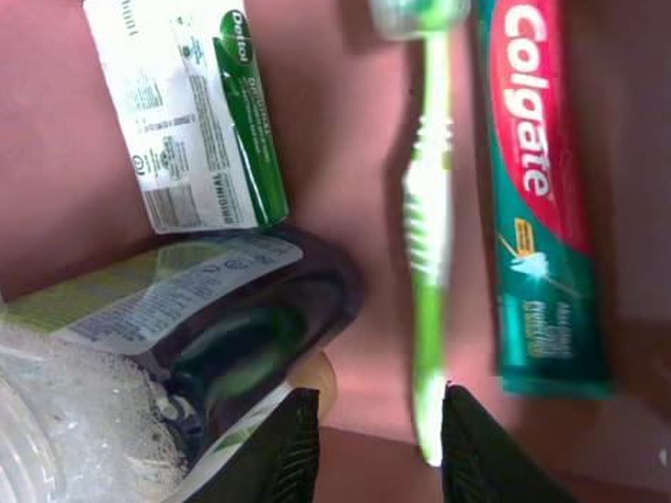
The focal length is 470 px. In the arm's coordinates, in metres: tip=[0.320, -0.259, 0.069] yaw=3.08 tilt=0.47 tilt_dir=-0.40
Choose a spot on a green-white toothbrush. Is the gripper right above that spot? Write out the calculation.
Green-white toothbrush: pixel (417, 12)
Where the gripper would land: (461, 286)
Error right in the picture ≈ -0.015 m
Error up in the picture ≈ 0.084 m
Picture right, in the arm's axes = (cos(yaw), sin(yaw)) = (cos(3.08), sin(3.08)) = (-0.998, 0.062)
Picture up, in the arm's axes = (-sin(yaw), cos(yaw)) = (-0.062, -0.998)
Move = error right × picture right + error up × picture up = -0.015 × (-0.998, 0.062) + 0.084 × (-0.062, -0.998) = (0.010, -0.085) m
Target = tip + move = (0.320, -0.259) + (0.010, -0.085) = (0.330, -0.344) m
Length of the move = √(0.010² + (-0.085)²) = 0.086 m
Lined up (within 0.02 m)? 0.086 ≥ 0.02, so no
